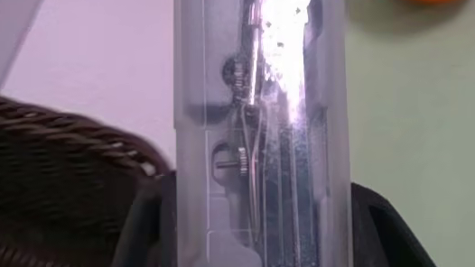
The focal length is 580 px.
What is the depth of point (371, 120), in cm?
34.4
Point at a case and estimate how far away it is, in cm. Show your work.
Location: (261, 100)
Edge pixels: (177, 199), (350, 193)
Span in pixels = sqrt((350 - 177)**2 + (199 - 193)**2) = 173 px
True span ~ 4.4 cm
Depth = focal length * true span / span in pixels = 580 * 4.4 / 173 = 14.8 cm
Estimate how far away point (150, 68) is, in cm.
39.9
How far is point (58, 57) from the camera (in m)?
0.421
